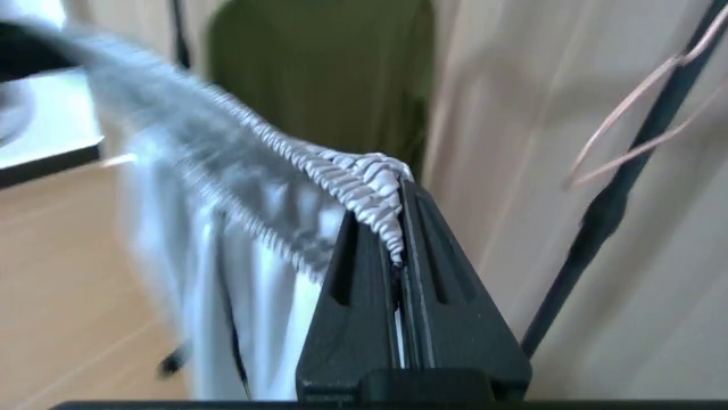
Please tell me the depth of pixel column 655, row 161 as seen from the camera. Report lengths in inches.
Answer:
18.6 inches
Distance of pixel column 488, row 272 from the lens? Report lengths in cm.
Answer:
66.3 centimetres
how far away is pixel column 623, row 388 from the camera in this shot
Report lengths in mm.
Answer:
646 millimetres
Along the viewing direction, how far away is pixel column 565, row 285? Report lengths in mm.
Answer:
510 millimetres
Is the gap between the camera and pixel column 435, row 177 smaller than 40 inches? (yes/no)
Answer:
Yes
